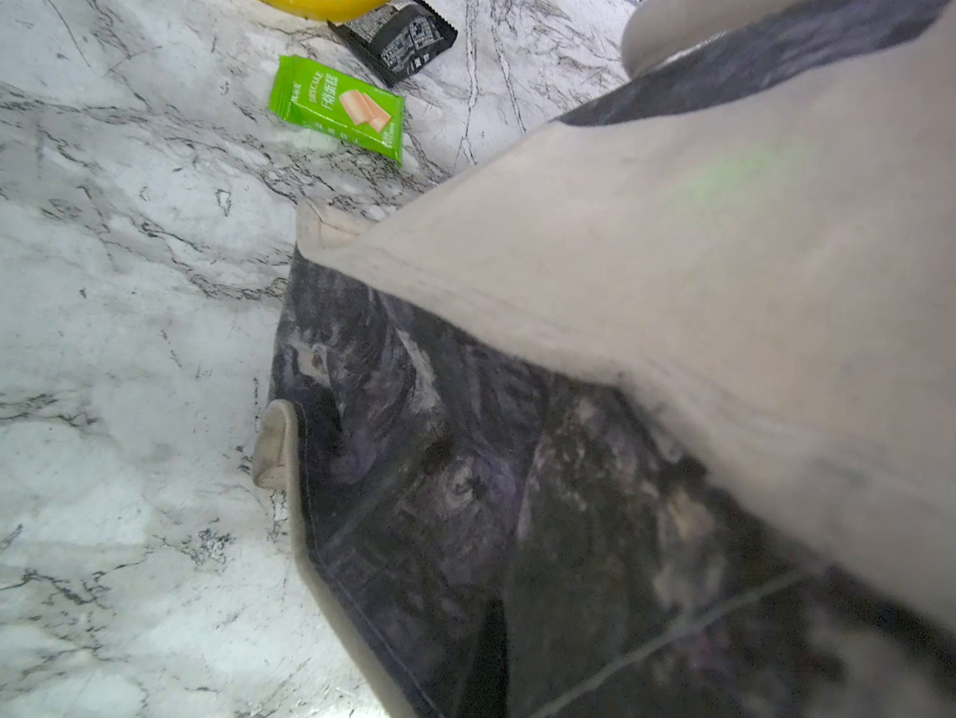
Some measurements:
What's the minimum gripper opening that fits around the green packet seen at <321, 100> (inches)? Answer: Somewhere near 1.6 in.
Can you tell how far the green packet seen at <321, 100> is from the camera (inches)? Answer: Its depth is about 10.4 in.
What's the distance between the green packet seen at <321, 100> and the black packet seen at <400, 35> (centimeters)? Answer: approx 7.9 cm
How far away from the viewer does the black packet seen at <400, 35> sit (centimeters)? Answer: I'd estimate 29.2 cm.
